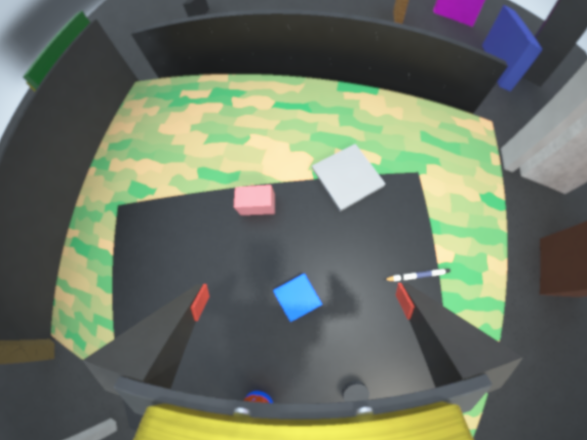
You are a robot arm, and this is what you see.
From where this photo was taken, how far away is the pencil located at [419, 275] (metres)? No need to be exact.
0.34 meters
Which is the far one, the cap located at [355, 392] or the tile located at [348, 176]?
The tile
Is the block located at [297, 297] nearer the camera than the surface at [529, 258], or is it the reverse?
The block located at [297, 297]
